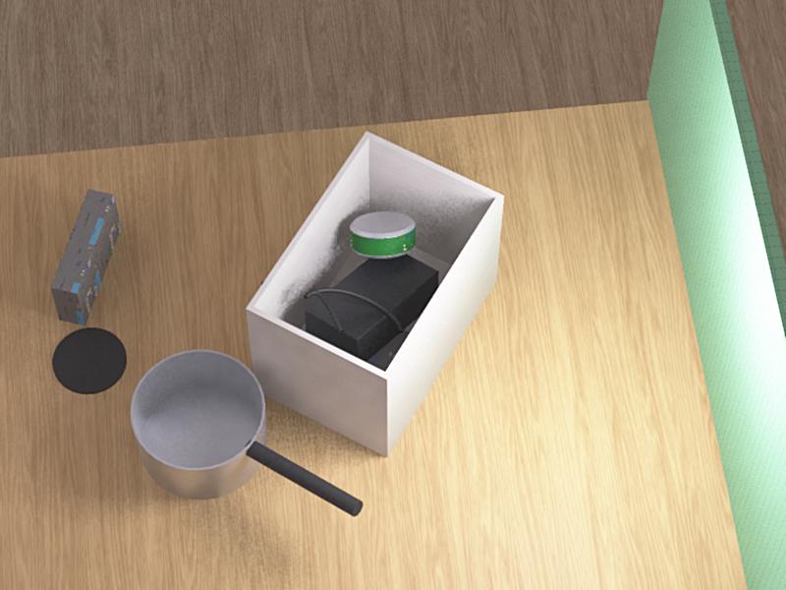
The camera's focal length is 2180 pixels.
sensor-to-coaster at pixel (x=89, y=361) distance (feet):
9
